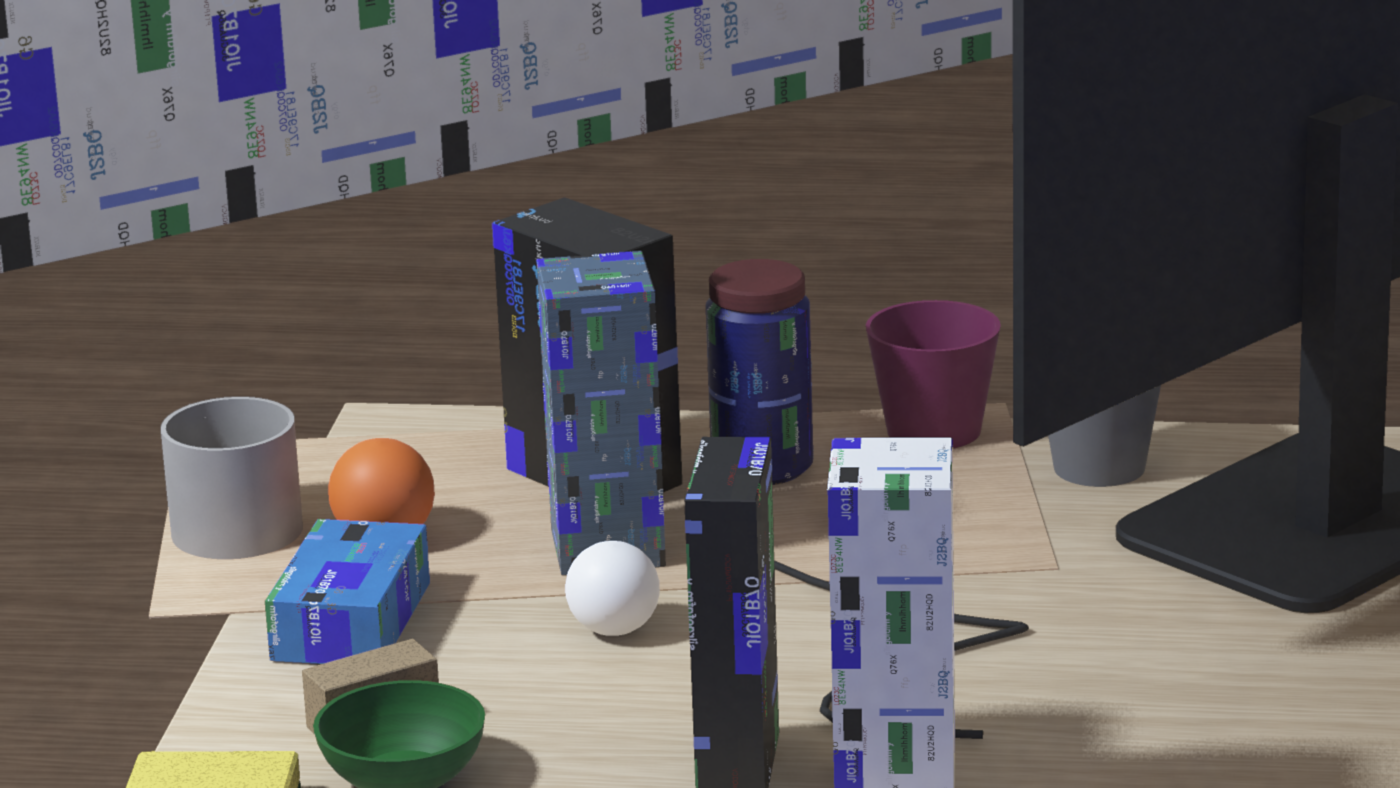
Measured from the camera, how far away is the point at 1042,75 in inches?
83.71

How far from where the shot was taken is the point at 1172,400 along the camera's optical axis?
4576mm

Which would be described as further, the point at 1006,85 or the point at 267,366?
the point at 1006,85

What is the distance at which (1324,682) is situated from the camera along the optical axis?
7.351 ft

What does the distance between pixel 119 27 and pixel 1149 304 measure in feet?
9.910

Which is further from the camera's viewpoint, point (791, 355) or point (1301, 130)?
point (791, 355)

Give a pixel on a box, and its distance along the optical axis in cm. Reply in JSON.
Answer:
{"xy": [732, 612], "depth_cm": 208.4}

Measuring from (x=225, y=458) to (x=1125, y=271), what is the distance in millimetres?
584

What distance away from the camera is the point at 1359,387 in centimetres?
237.6

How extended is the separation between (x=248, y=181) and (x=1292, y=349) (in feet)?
4.760

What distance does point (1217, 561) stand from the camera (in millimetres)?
2370

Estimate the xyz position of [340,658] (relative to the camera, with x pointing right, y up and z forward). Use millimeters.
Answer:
(-214, -157, 2298)

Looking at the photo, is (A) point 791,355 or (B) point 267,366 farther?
(B) point 267,366

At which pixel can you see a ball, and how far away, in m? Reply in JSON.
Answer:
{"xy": [612, 588], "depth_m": 2.293}

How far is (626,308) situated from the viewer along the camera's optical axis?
2337 mm

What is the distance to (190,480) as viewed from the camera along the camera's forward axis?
2425 millimetres

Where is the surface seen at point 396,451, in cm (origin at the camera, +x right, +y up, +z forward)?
(-19.1, -3.6, 242.7)

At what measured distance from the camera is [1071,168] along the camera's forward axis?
216.5 centimetres

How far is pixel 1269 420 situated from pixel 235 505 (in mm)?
2297
